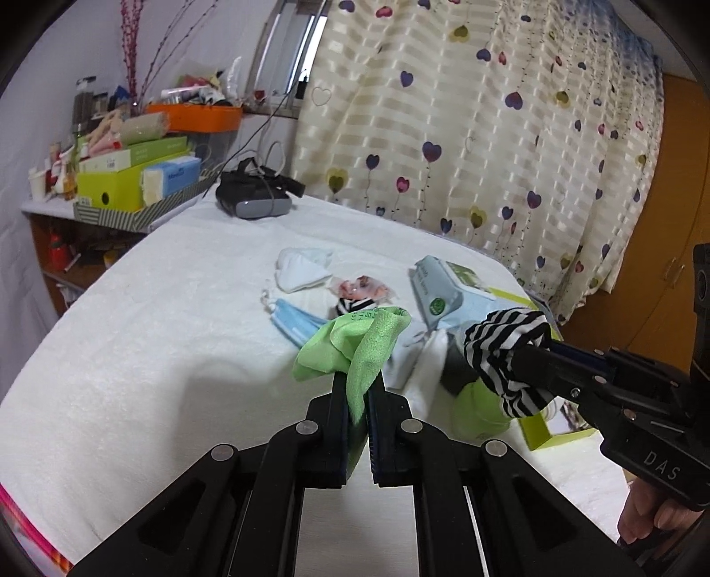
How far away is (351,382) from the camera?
0.316 ft

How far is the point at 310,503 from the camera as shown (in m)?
0.15

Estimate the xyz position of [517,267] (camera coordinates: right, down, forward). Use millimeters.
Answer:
(649, -134, 948)

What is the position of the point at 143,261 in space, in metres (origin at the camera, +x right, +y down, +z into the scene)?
(-0.284, -0.054, 0.285)

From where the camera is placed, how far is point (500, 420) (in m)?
0.19

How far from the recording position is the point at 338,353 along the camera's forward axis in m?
0.12

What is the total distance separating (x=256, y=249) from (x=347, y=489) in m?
0.34

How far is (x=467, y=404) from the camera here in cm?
21.6

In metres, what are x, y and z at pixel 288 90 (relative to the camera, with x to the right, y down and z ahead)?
(-0.212, -0.675, 0.666)

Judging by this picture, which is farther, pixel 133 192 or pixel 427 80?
pixel 427 80

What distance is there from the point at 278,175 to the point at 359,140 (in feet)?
0.95

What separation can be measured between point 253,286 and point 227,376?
0.13 m

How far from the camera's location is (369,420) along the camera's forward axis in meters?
0.08

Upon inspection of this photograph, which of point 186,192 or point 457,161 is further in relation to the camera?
point 457,161

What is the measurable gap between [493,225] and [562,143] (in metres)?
0.43

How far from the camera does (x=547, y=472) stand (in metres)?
0.20

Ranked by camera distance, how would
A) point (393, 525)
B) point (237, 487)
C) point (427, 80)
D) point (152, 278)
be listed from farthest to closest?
point (427, 80) > point (152, 278) > point (393, 525) > point (237, 487)

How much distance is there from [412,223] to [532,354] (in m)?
0.81

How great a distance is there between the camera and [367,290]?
1.056 feet

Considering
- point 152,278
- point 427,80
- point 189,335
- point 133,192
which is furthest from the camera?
point 427,80

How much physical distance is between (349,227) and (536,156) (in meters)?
0.75

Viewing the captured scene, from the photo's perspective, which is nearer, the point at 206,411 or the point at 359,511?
the point at 359,511

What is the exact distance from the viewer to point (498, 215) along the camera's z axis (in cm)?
77.9
